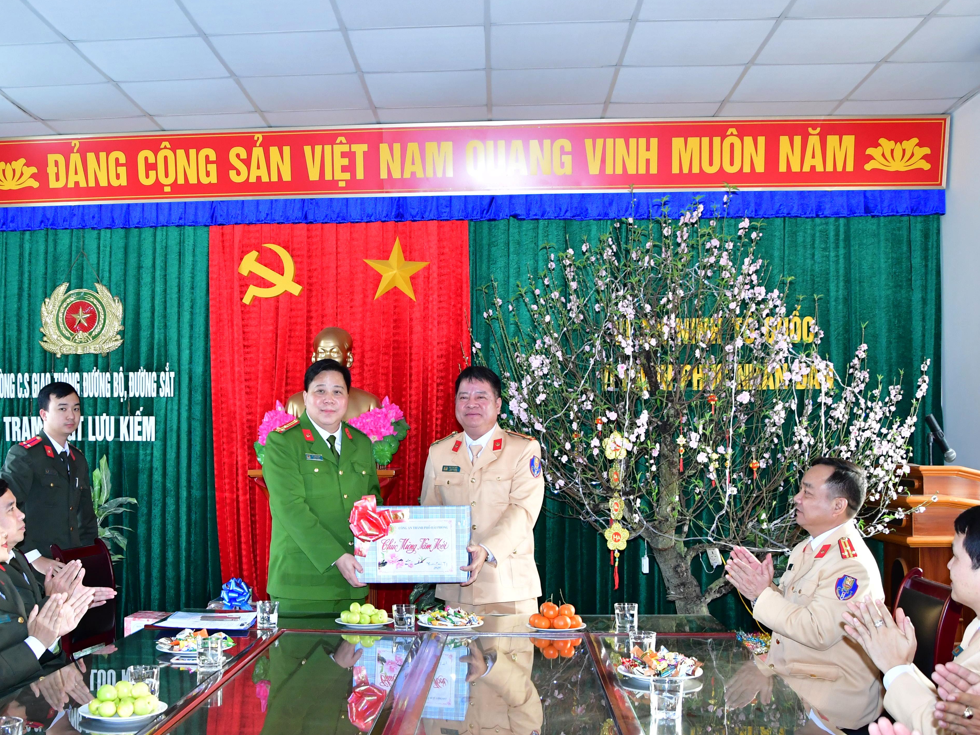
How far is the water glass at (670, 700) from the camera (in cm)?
247.7
